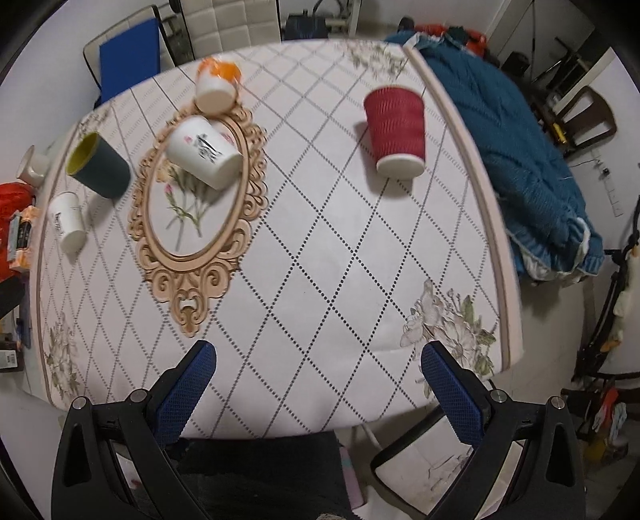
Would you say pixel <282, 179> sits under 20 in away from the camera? Yes.
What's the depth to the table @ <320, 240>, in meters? Around 0.278 m.
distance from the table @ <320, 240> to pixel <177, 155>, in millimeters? Around 205 mm.
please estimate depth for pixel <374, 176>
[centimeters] Around 29.5 cm.
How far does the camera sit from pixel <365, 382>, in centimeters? Around 25.4 cm.
